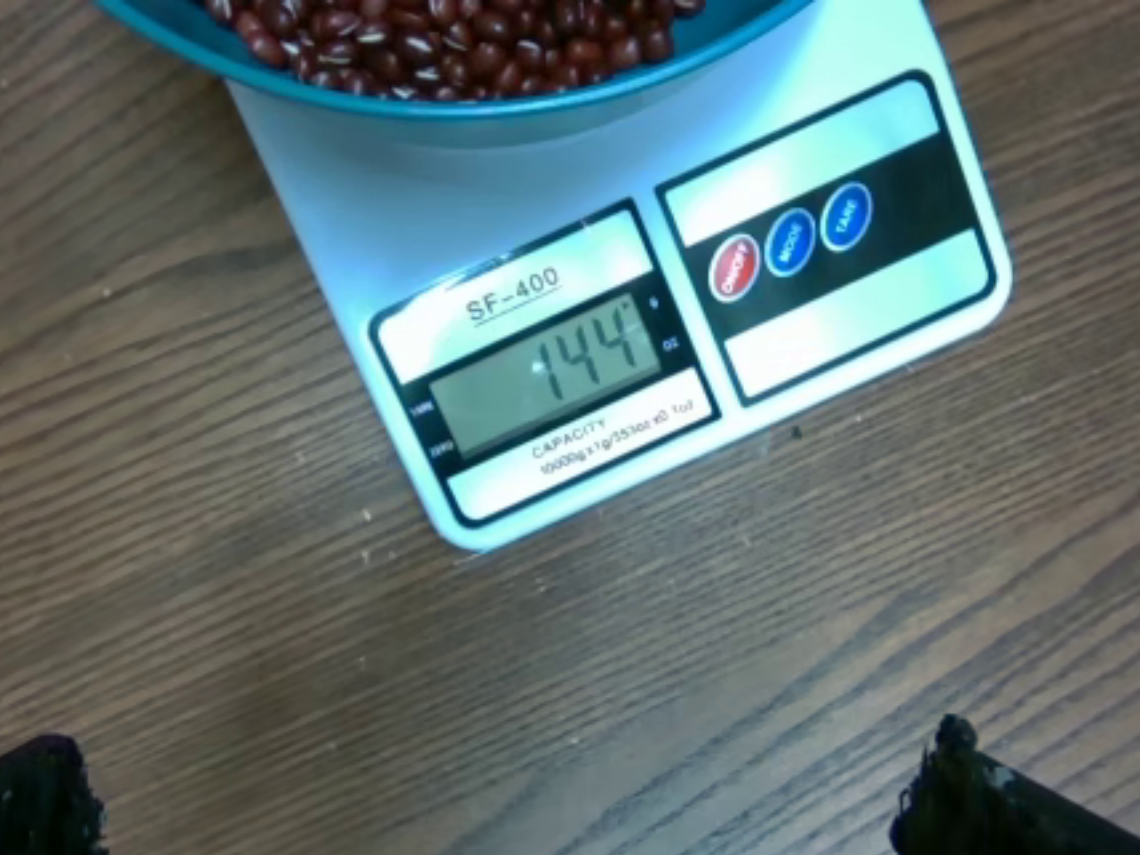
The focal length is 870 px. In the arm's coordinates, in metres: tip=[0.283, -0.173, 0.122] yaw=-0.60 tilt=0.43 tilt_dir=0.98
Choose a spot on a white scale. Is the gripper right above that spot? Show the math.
White scale: pixel (616, 288)
Going straight down, the gripper lands at: (514, 599)
Error right in the picture: about 0.023 m
Error up in the picture: about 0.076 m
Picture right, in the arm's axes = (cos(yaw), sin(yaw)) = (cos(-0.60), sin(-0.60)) = (0.825, -0.565)
Picture up, in the arm's axes = (-sin(yaw), cos(yaw)) = (0.565, 0.825)
Move = error right * picture right + error up * picture up = 0.023 * (0.825, -0.565) + 0.076 * (0.565, 0.825) = (0.062, 0.050) m
Target = tip + move = (0.283, -0.173) + (0.062, 0.050) = (0.345, -0.123) m
Distance to move = sqrt(0.062^2 + 0.050^2) = 0.080 m
Lined up (within 0.02 m)? 0.080 >= 0.02, so no
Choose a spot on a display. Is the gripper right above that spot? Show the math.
Display: pixel (576, 360)
Going straight down, the gripper lands at: (514, 599)
Error right in the picture: about 0.015 m
Error up in the picture: about 0.060 m
Picture right, in the arm's axes = (cos(yaw), sin(yaw)) = (cos(-0.60), sin(-0.60)) = (0.825, -0.565)
Picture up, in the arm's axes = (-sin(yaw), cos(yaw)) = (0.565, 0.825)
Move = error right * picture right + error up * picture up = 0.015 * (0.825, -0.565) + 0.060 * (0.565, 0.825) = (0.046, 0.041) m
Target = tip + move = (0.283, -0.173) + (0.046, 0.041) = (0.329, -0.132) m
Distance to move = sqrt(0.046^2 + 0.041^2) = 0.062 m
Lined up (within 0.02 m)? 0.062 >= 0.02, so no
